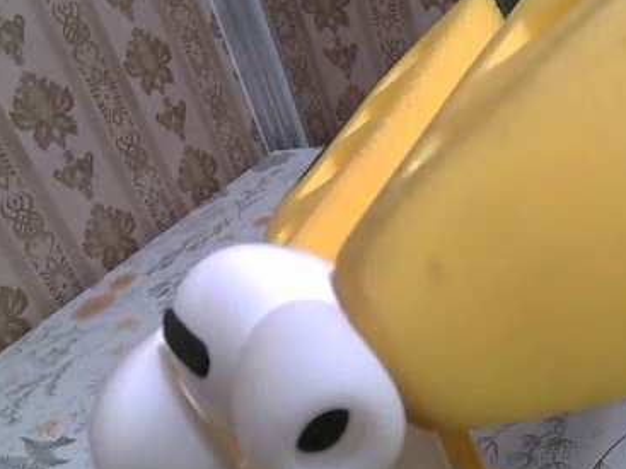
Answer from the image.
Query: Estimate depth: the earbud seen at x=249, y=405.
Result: 1.7 inches
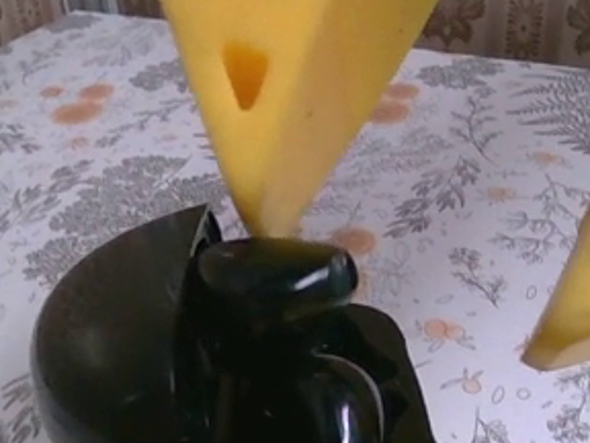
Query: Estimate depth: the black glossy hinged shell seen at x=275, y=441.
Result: 2.7 inches
